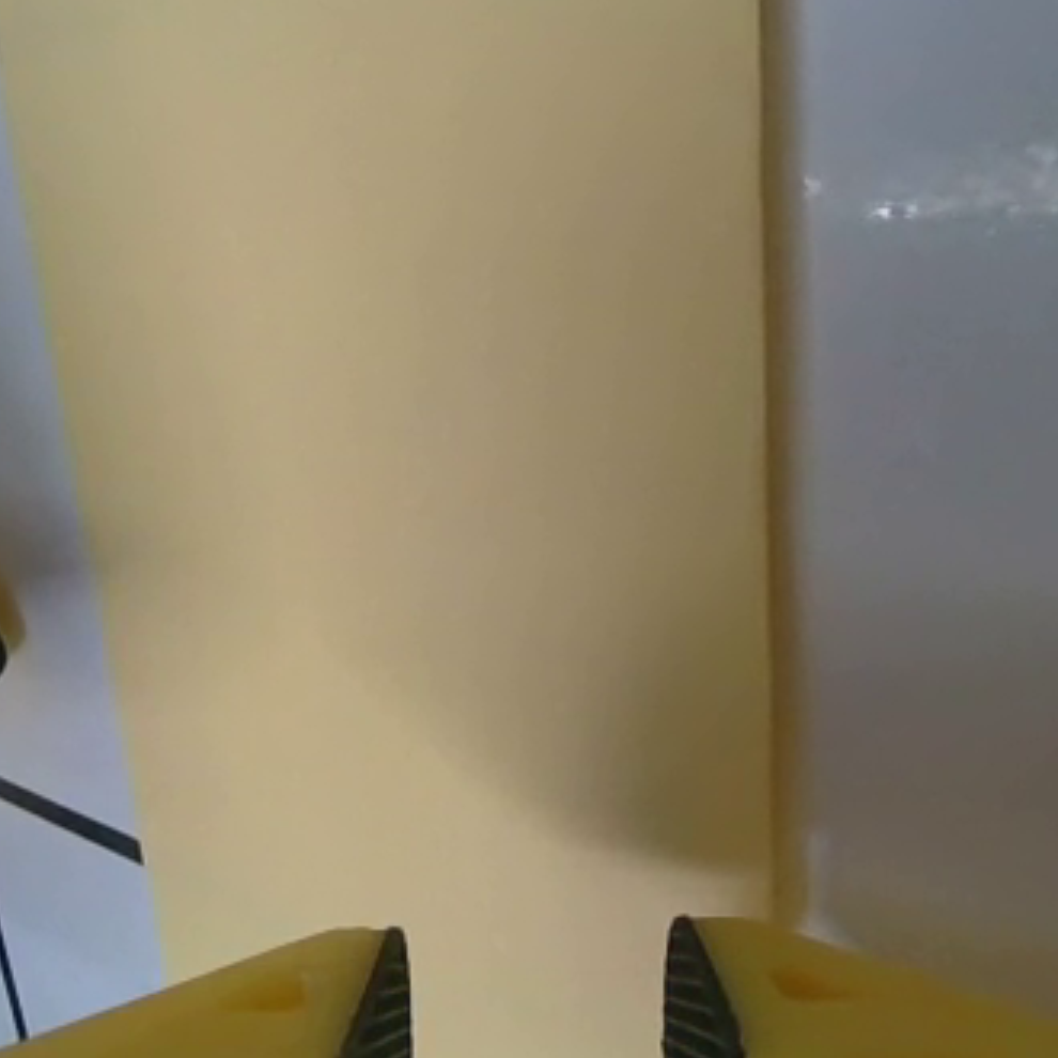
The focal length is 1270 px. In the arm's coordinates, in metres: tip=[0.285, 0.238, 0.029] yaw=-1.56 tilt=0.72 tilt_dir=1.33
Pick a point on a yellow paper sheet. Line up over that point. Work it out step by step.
Yellow paper sheet: pixel (373, 27)
Spot straight below the gripper: (676, 881)
Error right in the image ~ -0.028 m
Error up in the image ~ 0.068 m
Image right, in the arm's axes = (cos(yaw), sin(yaw)) = (cos(-1.56), sin(-1.56)) = (0.011, -1.000)
Image up, in the arm's axes = (-sin(yaw), cos(yaw)) = (1.000, 0.011)
Move = error right * image right + error up * image up = -0.028 * (0.011, -1.000) + 0.068 * (1.000, 0.011) = (0.068, 0.029) m
Goal = tip + move = (0.285, 0.238) + (0.068, 0.029) = (0.353, 0.267) m
Distance to move = sqrt(0.068**2 + 0.029**2) = 0.074 m
Lined up before moving (within 0.02 m)? 0.074 >= 0.02, so no
